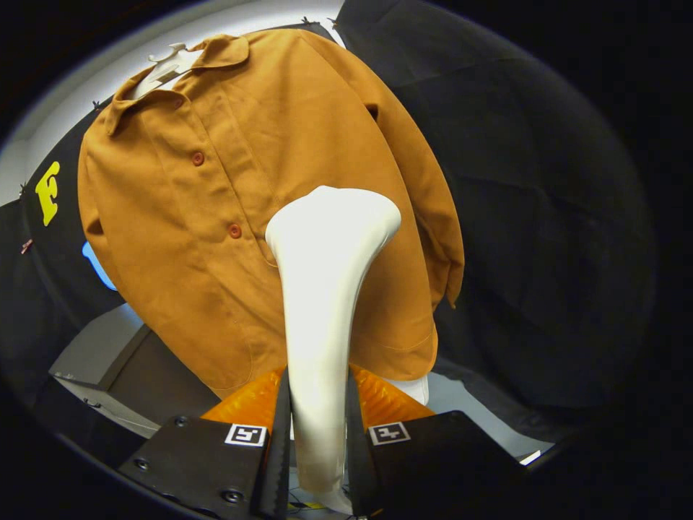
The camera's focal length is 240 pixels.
<question>Which of these is closer to the viewer: point x=438, y=396 or point x=310, y=113?</question>
<answer>point x=310, y=113</answer>
<question>Is point x=124, y=203 less than 400 mm out from the lens? True or false?</question>
<answer>true</answer>
<question>How far off is point x=135, y=333 from whoever took this picture? In millimeters, please.</question>
<answer>208</answer>
<question>Does the camera see point x=334, y=365 at a greater distance than point x=508, y=222? True or false?</question>
<answer>false</answer>
<question>dist point x=508, y=222 to point x=334, y=365? In millimeters, please.</question>
<answer>629</answer>
<question>Work out how far point x=448, y=118 is from the camera's viewpoint. In millimeters, please.</question>
<answer>513</answer>
<question>How far does point x=448, y=118 sit from point x=310, y=113? In millimeters, please.</question>
<answer>553</answer>
